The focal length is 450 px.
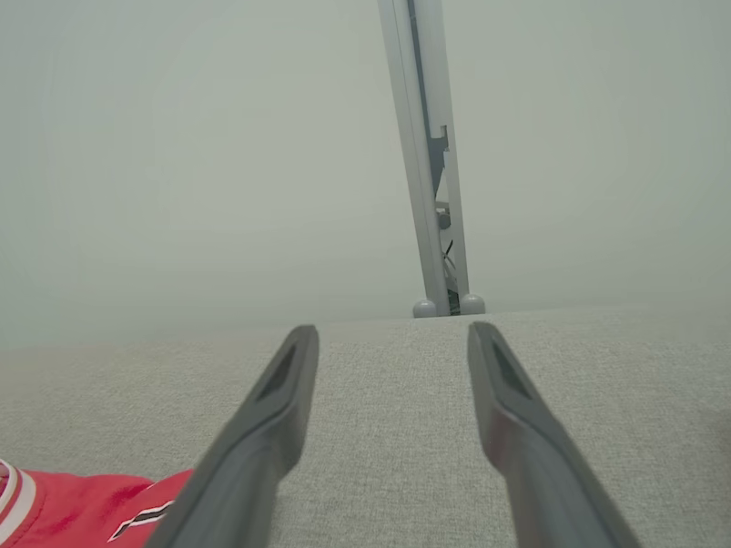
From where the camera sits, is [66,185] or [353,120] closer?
[353,120]

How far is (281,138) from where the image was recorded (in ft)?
2.212

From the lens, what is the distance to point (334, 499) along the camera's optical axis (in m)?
0.243

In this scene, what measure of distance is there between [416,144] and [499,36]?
16.8 centimetres

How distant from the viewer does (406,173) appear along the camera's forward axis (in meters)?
0.660

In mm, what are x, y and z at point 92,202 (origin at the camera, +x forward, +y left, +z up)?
(774, 460, 120)

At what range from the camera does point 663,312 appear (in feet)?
1.159

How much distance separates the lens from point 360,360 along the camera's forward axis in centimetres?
37.0

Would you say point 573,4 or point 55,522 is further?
point 573,4

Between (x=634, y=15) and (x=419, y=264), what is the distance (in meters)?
0.420

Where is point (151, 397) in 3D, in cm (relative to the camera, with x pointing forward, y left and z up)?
(38.3, 18.2, -10.5)

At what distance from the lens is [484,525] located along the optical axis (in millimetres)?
212

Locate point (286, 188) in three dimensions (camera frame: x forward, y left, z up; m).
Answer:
(0.702, 0.122, 0.132)

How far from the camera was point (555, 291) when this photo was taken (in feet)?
2.235

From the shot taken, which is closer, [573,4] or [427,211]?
[573,4]

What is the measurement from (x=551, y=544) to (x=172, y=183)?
77.5 centimetres

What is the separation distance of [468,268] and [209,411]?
0.471 m

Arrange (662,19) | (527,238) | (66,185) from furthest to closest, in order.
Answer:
(66,185) > (527,238) > (662,19)

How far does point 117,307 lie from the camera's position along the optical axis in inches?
33.59

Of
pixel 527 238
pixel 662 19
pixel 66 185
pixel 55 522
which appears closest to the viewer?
pixel 55 522

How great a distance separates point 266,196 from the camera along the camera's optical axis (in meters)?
0.712

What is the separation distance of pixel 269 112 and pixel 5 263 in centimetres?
61.4
